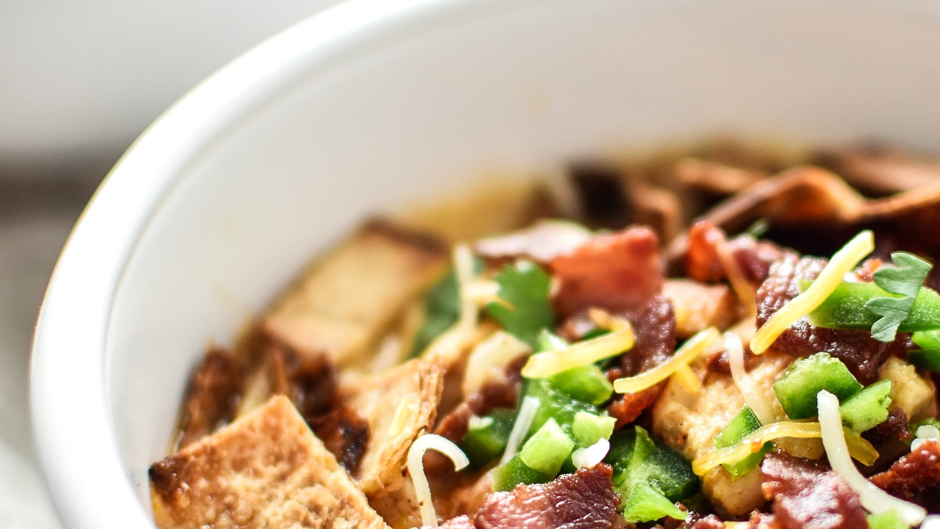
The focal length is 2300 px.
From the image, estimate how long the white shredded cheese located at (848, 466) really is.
0.7 inches
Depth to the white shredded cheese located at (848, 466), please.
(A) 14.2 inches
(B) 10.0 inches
B
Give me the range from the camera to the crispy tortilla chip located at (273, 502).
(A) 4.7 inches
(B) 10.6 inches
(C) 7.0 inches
B
